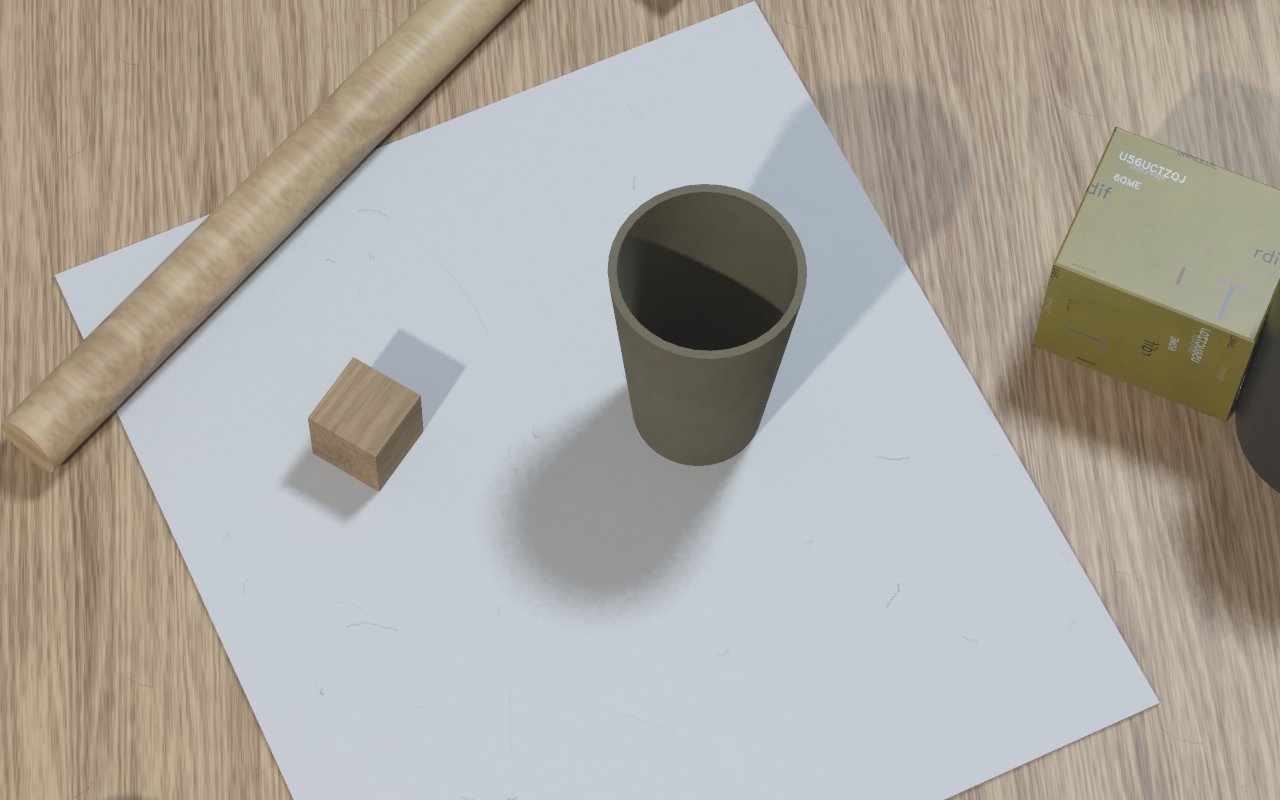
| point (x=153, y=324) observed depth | 125 centimetres |
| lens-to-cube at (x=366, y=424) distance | 123 centimetres |
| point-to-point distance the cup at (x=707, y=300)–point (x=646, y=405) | 5 centimetres |
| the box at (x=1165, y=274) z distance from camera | 123 centimetres |
